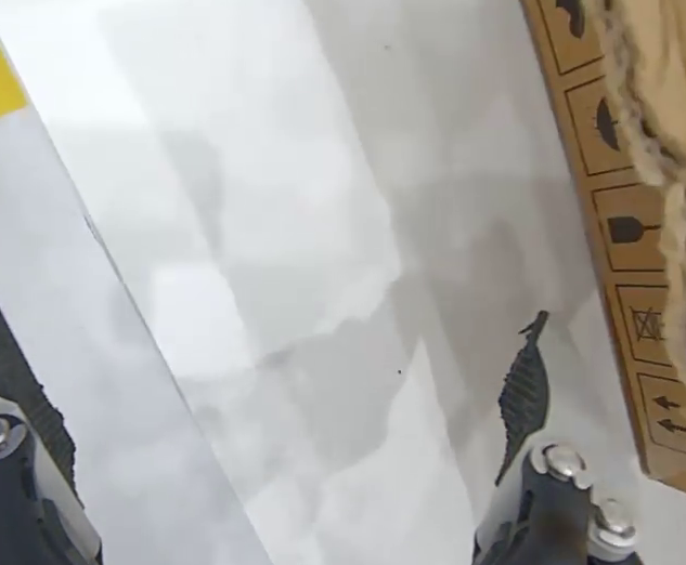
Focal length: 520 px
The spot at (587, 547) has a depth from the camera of 81 mm.
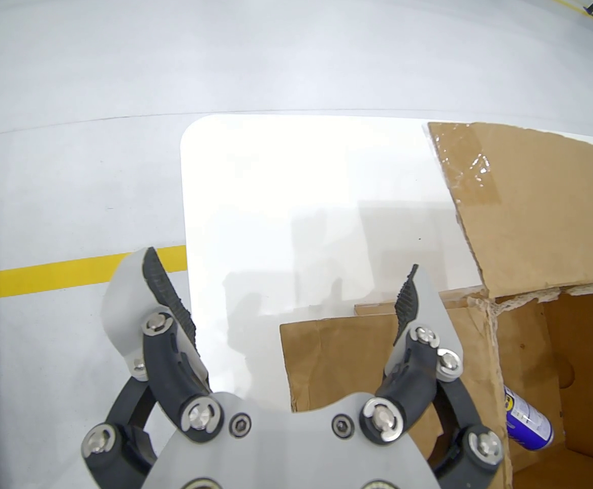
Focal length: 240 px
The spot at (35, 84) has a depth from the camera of 928 mm.
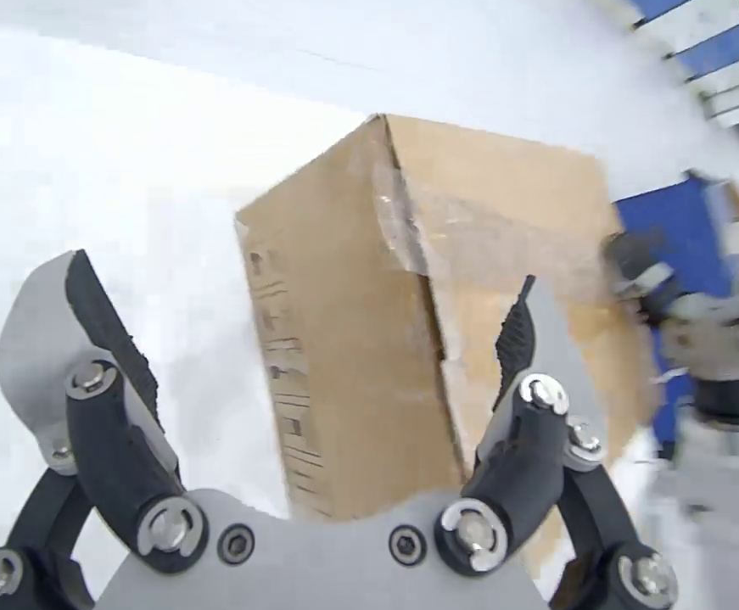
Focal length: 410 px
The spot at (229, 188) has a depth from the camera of 295 mm.
